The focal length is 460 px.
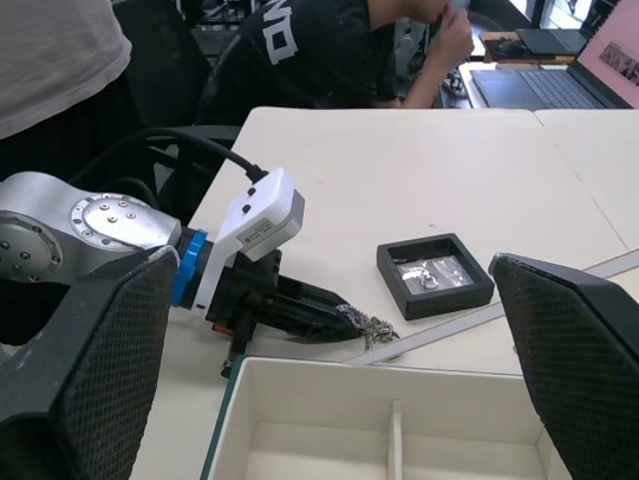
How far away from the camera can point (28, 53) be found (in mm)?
531

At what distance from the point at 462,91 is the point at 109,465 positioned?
4.068ft

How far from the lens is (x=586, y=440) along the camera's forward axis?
0.075m

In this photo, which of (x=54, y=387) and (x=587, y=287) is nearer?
(x=54, y=387)

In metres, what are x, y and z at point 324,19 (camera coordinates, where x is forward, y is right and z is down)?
(0.856, 0.009, -0.415)

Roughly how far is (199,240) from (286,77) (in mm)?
679

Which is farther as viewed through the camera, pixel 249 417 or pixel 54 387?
pixel 249 417

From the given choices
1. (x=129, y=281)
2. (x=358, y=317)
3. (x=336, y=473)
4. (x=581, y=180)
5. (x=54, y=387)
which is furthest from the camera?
(x=581, y=180)

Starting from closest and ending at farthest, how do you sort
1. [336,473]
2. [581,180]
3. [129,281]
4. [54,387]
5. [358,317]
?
1. [54,387]
2. [129,281]
3. [336,473]
4. [358,317]
5. [581,180]

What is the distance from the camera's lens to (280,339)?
333 mm

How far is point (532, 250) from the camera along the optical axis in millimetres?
411

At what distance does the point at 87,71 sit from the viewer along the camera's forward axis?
0.603 m

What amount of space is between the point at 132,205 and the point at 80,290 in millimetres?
247

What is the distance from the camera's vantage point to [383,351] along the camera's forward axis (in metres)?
0.264

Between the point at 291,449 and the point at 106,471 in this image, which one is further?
the point at 291,449

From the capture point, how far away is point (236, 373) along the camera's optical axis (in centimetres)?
25.0

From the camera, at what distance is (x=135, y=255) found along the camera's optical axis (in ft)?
0.286

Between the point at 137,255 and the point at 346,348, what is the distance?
0.258m

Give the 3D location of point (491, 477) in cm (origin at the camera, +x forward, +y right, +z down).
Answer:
(25.4, 9.3, 12.8)

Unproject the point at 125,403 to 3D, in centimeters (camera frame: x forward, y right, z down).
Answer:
(7.2, -3.1, 2.6)

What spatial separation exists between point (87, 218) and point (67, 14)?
426 millimetres

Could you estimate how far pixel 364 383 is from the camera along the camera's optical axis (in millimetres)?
265

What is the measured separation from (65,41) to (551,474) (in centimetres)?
66.4
